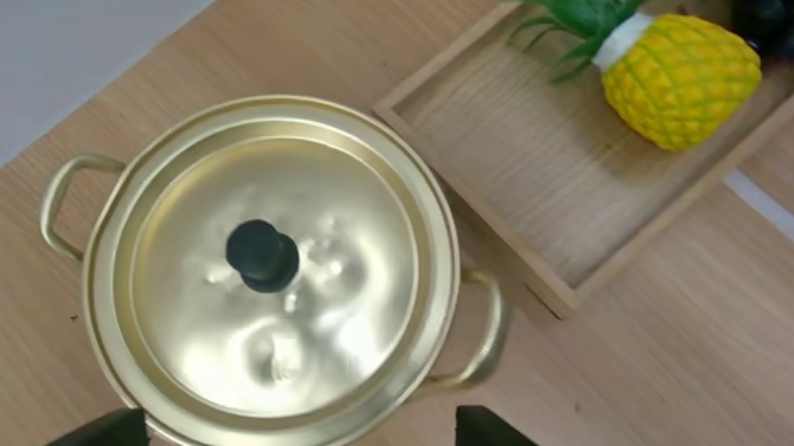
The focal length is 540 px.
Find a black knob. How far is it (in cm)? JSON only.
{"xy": [263, 254], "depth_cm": 21.6}
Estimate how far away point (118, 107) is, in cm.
35.5
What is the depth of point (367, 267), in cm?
24.0
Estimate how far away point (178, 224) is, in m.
0.256
